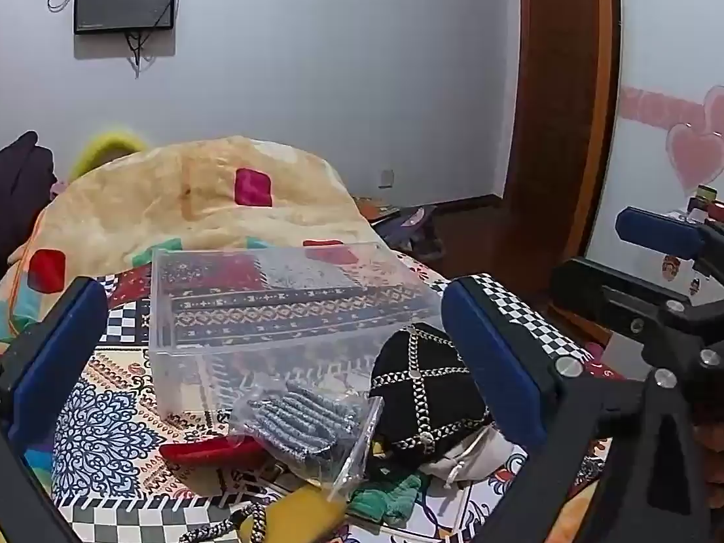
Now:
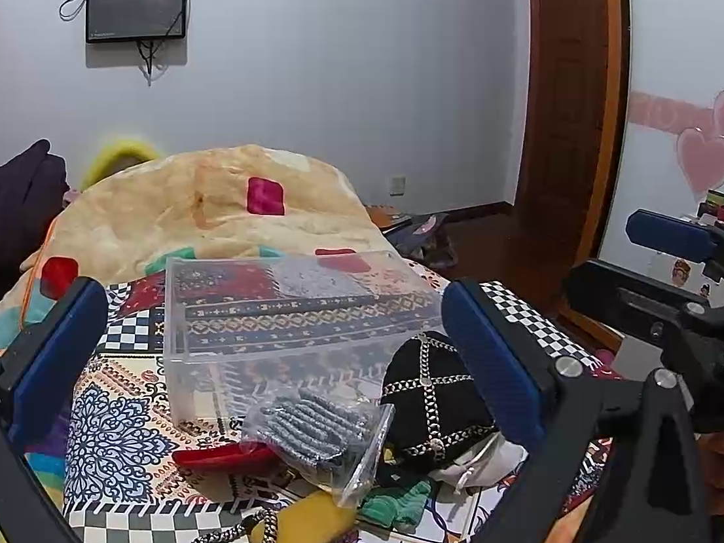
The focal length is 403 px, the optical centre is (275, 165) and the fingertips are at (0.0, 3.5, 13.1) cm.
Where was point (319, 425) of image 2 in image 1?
[307, 418]
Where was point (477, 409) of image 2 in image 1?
[468, 403]
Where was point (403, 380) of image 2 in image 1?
[392, 372]
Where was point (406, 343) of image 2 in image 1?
[395, 335]
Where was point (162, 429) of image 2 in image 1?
[149, 422]
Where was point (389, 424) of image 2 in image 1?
[378, 417]
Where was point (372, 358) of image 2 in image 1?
[360, 350]
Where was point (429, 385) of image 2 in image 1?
[418, 377]
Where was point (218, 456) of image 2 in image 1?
[205, 450]
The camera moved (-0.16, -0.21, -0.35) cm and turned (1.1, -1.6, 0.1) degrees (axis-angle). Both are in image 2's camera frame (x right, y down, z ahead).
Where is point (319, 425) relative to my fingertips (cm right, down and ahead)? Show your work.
Match in image 1: (307, 418)
Lens distortion: too large to triangulate
Estimated depth ≈ 21.5 cm
Right of the camera ≈ 2.8 cm
Down from the camera ≈ 16.4 cm
From the fingertips = (right, down, depth) - fingertips = (2.8, 16.4, 21.5) - (0.0, 3.5, 13.1) = (2.8, 12.9, 8.4) cm
Is that point where the fingertips would close? no
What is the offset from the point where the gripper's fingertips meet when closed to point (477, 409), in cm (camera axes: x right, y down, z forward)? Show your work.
Match in image 1: (468, 403)
Lens distortion: too large to triangulate
Estimated depth ≈ 20.2 cm
Right of the camera ≈ 13.1 cm
Down from the camera ≈ 15.8 cm
From the fingertips = (right, down, depth) - fingertips = (13.1, 15.8, 20.2) - (0.0, 3.5, 13.1) = (13.1, 12.3, 7.1) cm
Is that point where the fingertips would close? no
